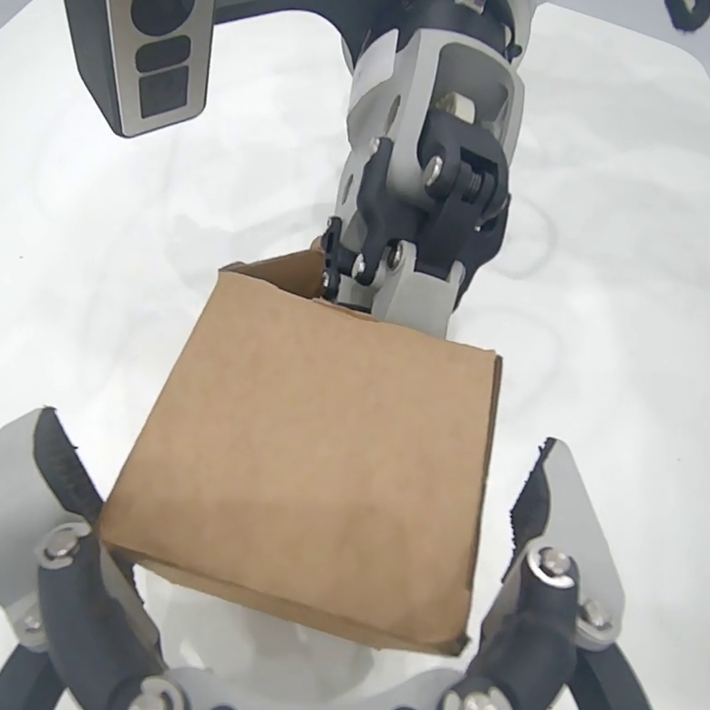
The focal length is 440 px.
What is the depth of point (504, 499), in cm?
19.0
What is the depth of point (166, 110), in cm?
13.8
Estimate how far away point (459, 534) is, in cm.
10.0
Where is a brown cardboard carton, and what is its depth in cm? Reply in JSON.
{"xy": [303, 472], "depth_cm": 10.1}
